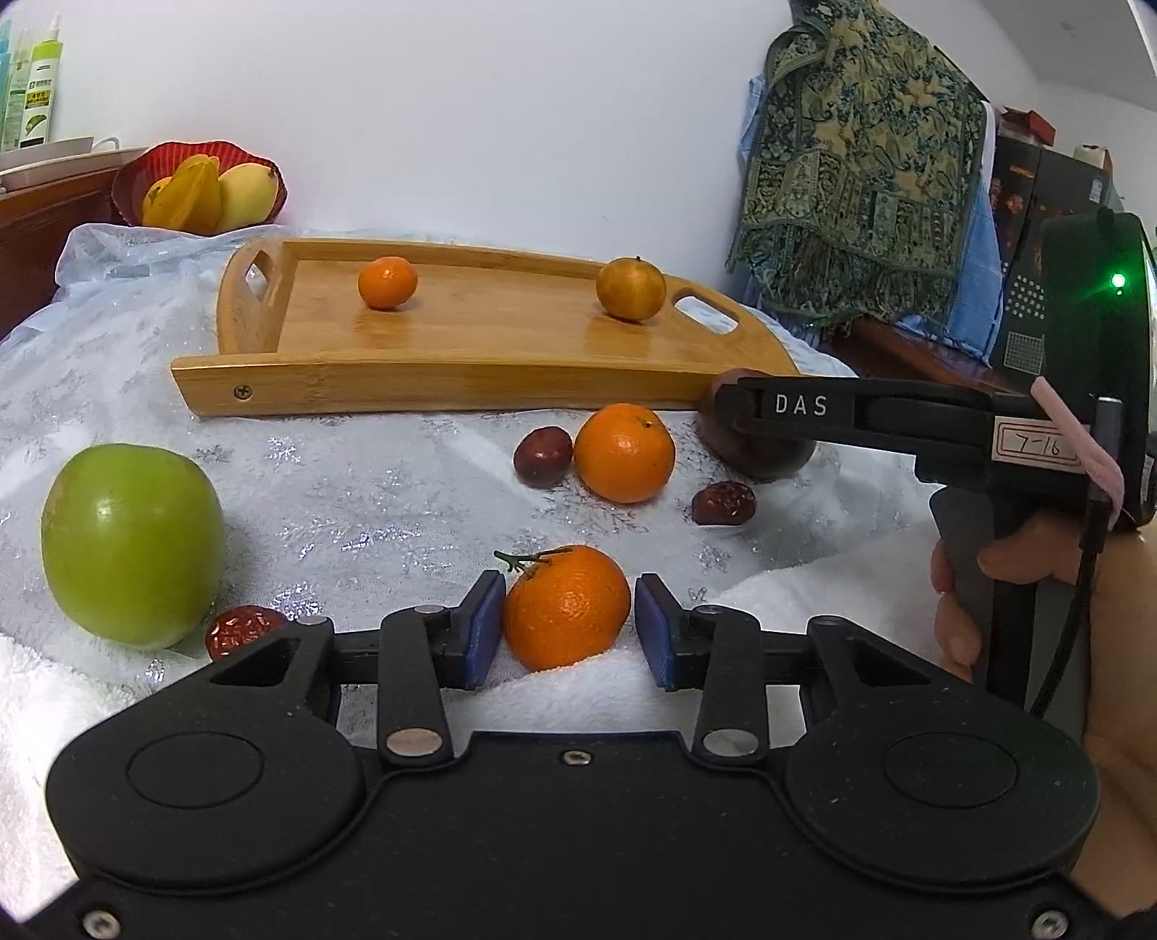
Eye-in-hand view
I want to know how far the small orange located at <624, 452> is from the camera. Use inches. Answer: 8.3
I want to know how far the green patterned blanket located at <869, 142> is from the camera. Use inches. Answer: 28.8
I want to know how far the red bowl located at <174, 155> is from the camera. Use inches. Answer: 17.8
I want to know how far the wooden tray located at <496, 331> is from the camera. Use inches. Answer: 12.7
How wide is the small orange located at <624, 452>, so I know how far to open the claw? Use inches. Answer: 1.6
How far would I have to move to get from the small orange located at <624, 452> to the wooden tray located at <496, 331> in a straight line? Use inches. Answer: 5.9
